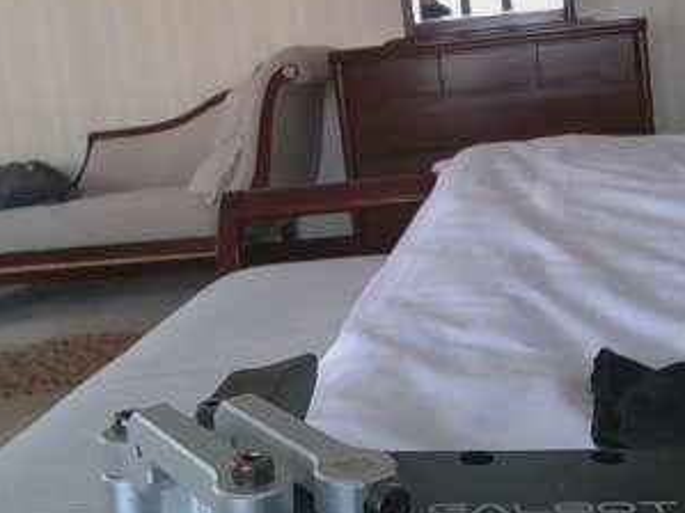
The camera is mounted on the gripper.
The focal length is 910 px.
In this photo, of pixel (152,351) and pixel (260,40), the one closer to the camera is pixel (152,351).
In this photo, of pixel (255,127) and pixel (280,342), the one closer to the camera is pixel (280,342).
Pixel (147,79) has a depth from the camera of 4.00 meters.
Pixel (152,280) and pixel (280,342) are 2.61 meters apart.
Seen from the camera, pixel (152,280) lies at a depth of 3.86 meters.
